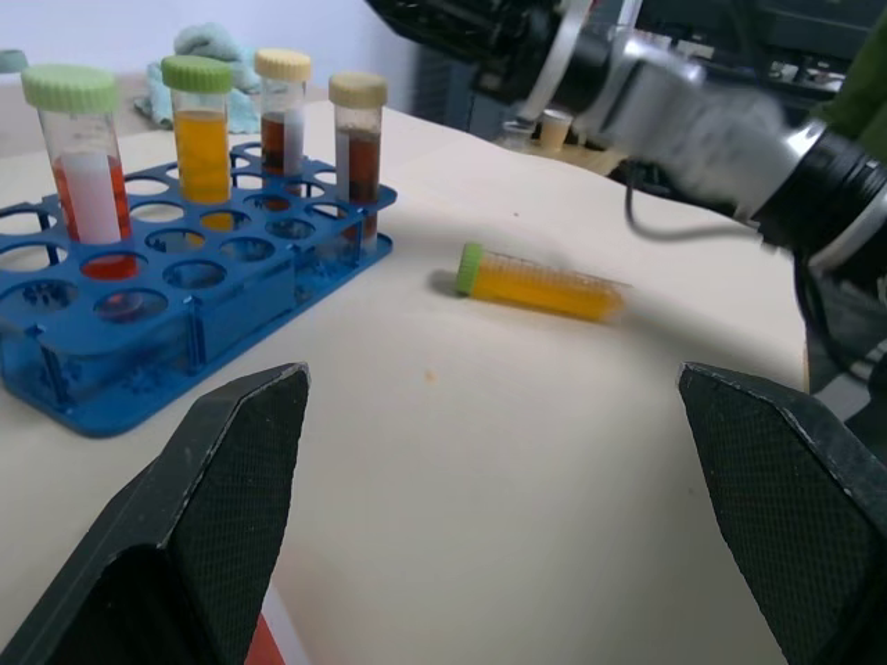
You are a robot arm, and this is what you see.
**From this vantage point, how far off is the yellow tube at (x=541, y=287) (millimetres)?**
359 mm

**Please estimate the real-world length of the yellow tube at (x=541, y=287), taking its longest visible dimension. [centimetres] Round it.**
11 cm

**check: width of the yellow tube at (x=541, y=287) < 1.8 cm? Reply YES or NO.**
NO

